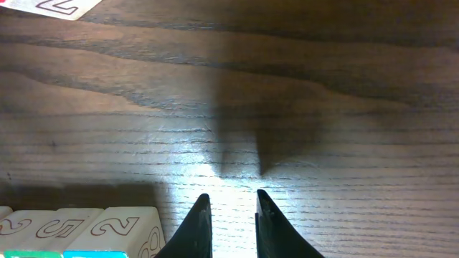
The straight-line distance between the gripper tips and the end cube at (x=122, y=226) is 5 centimeters.
